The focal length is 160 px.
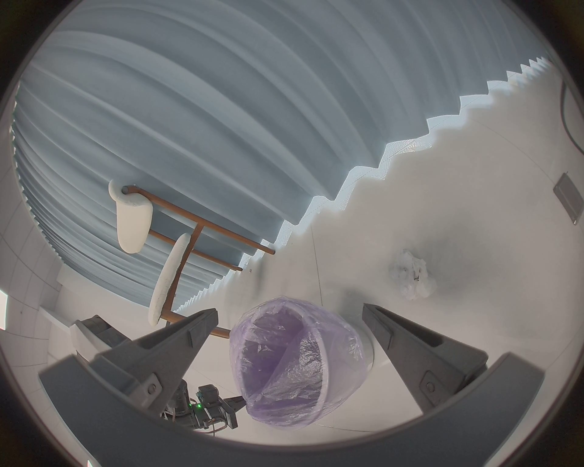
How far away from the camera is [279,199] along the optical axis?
0.643 m

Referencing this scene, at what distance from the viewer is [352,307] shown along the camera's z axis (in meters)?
0.407

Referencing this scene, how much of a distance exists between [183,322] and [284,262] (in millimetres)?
677

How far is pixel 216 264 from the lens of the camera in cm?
101.0

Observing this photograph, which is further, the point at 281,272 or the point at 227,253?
the point at 227,253

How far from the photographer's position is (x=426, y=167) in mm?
399

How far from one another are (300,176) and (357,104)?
0.330 m

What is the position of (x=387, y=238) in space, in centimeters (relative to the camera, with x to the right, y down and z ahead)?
(28.2, 1.3, 42.1)

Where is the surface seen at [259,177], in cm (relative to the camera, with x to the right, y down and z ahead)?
(-12.3, -21.7, 57.5)

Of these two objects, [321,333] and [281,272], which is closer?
[321,333]

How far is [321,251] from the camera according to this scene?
0.597 metres

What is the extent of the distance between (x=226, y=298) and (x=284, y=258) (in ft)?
1.989

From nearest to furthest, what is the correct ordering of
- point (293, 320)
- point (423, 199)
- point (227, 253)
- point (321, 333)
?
point (321, 333)
point (293, 320)
point (423, 199)
point (227, 253)

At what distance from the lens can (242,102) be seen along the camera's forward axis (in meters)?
0.349

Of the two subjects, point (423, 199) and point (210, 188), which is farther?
point (210, 188)

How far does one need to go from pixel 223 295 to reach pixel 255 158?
38.93 inches

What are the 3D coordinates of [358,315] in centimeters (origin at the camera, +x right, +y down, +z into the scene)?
(18.3, 22.2, 38.5)

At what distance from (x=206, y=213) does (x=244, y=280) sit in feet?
1.569

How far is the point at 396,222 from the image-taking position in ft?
1.371

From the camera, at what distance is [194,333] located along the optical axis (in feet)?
0.206

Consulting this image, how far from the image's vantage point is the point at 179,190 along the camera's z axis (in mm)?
539

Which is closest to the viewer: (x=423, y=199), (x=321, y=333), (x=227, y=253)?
(x=321, y=333)

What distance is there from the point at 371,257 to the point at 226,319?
932mm
